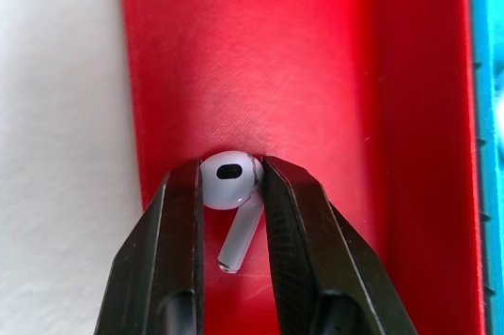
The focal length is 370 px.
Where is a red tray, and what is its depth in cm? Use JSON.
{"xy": [339, 78], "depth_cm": 11.0}
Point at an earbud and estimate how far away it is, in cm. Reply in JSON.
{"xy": [230, 173], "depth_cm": 9.1}
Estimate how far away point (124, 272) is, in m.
0.06
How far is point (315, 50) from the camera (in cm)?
10.8
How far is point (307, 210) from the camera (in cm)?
6.9
